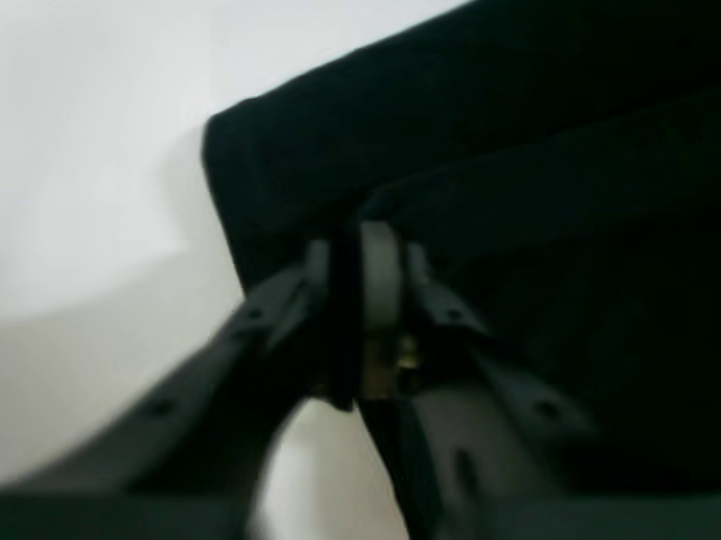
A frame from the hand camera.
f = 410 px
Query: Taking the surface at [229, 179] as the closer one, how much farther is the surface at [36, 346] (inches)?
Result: Looks like 1.9 in.
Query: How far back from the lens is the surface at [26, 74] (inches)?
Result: It's roughly 6.3 in from the lens.
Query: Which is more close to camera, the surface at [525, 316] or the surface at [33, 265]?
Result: It looks like the surface at [525, 316] is nearer.
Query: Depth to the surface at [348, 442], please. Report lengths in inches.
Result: 6.5 in from the camera.
